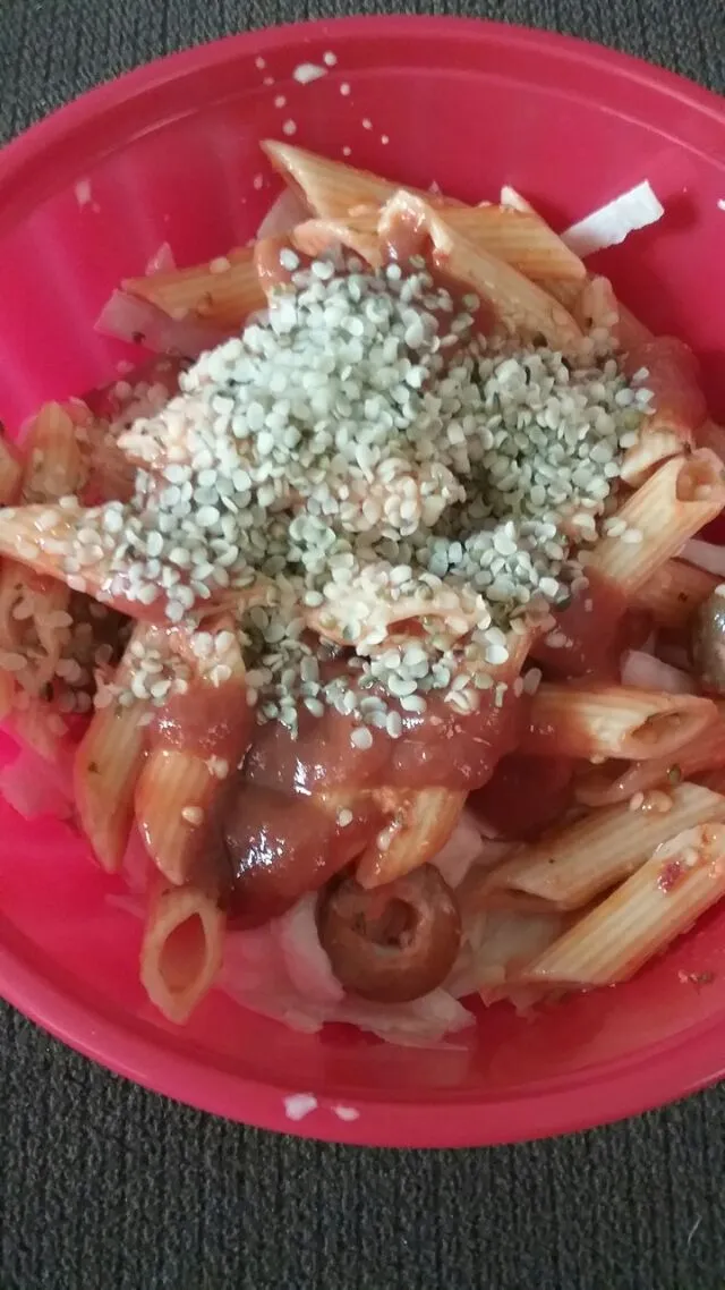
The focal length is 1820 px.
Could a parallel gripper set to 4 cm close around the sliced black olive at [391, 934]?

Yes

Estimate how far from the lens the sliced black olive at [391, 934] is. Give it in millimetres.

239 mm

